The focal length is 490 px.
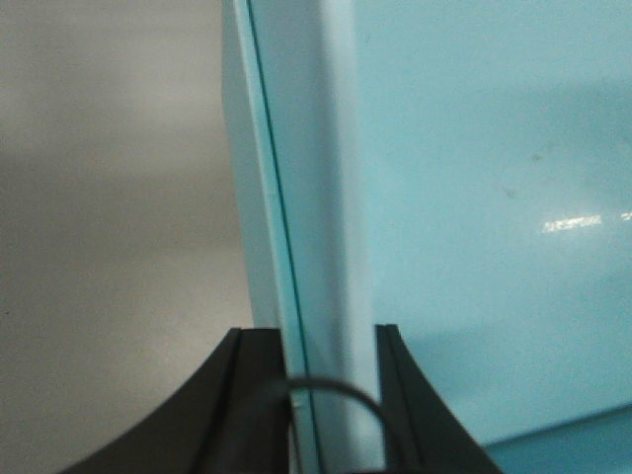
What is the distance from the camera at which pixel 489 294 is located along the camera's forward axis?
0.547ft

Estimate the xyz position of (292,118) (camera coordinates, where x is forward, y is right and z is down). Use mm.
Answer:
(87, -2, -17)

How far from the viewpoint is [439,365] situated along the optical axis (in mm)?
167

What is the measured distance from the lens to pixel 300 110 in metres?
0.08

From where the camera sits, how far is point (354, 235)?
7.1 centimetres

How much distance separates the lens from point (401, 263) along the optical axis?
0.16 metres

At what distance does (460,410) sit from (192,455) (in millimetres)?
127

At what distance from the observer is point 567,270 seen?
180 mm

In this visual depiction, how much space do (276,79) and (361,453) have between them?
67mm

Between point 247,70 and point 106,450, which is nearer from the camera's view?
point 106,450

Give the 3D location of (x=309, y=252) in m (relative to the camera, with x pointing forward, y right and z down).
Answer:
(0.085, 0.001, 0.007)

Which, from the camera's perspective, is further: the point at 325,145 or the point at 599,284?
the point at 599,284

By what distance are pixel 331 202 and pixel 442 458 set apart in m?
0.04

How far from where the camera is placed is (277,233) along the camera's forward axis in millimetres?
100

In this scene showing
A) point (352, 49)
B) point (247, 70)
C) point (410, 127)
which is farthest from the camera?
point (410, 127)

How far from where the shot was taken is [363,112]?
0.15m

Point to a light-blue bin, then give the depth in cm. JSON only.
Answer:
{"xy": [473, 197], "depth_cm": 16.7}
